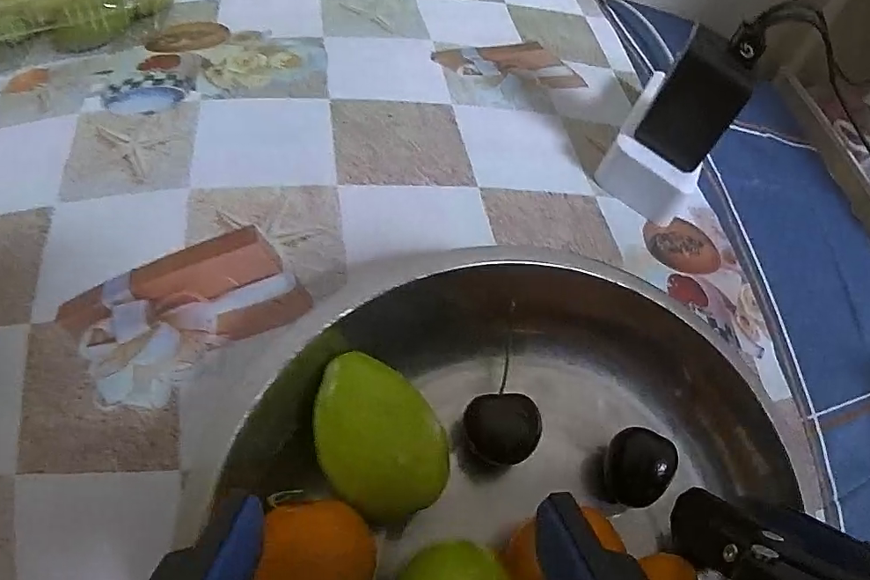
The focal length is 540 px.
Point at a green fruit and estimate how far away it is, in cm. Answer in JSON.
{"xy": [382, 445], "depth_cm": 15.4}
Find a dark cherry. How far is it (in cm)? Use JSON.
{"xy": [640, 461], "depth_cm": 17.7}
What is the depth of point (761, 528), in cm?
12.6
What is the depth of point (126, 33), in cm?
26.2
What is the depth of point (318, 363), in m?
0.169
